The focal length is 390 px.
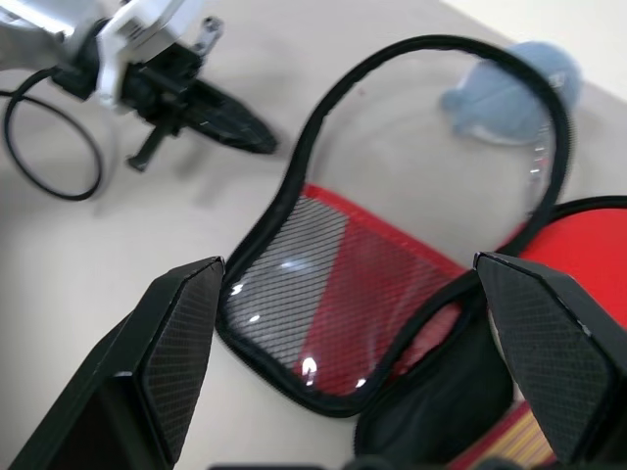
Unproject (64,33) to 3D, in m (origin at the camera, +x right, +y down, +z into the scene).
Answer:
(-0.163, -0.134, 0.257)

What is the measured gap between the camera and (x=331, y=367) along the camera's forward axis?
0.813ft

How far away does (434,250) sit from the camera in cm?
28.5

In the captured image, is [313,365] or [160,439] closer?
[160,439]

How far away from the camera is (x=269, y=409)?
0.233 metres

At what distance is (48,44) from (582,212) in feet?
1.298

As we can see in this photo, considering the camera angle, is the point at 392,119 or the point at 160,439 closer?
the point at 160,439

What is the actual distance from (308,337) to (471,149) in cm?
21.5

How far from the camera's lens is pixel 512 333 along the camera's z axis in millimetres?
89

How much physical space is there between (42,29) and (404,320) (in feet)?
1.016

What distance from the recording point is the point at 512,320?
8.9cm

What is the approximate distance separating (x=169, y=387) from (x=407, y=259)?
233 millimetres

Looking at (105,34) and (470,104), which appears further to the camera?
(470,104)

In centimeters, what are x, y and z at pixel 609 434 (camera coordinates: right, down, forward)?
(4.7, 3.1, 6.1)

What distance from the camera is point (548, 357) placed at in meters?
0.075

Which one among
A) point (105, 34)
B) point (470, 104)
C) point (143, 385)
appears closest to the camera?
point (143, 385)

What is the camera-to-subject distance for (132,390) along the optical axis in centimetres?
6.0

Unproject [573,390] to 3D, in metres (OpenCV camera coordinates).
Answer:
(0.046, 0.027, 0.067)

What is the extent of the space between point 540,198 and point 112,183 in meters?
0.347

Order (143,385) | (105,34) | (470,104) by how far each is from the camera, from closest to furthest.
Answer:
(143,385), (105,34), (470,104)

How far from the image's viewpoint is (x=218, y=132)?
1.036 ft

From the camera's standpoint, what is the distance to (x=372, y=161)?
0.336 metres

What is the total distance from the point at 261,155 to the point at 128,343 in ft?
0.951
